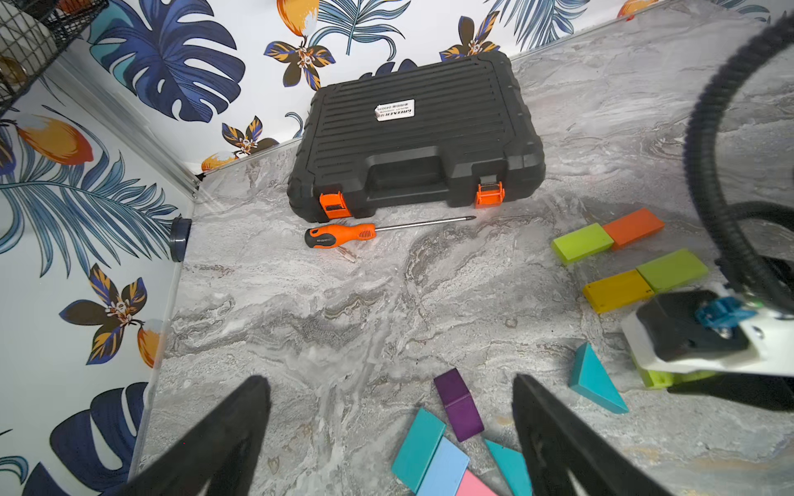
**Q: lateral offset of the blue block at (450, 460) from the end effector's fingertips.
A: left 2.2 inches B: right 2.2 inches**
B

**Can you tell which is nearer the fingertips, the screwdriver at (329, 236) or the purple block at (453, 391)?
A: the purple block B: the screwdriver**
A

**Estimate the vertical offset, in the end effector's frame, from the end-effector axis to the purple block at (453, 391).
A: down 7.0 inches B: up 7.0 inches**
A

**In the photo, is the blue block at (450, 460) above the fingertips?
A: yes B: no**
B

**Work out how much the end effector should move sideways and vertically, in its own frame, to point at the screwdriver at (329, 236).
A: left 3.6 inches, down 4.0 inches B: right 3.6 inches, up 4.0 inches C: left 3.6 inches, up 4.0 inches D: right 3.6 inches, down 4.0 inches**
A

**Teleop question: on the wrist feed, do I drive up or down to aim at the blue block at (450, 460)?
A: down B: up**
A

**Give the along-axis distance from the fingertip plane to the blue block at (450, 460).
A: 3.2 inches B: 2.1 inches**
A

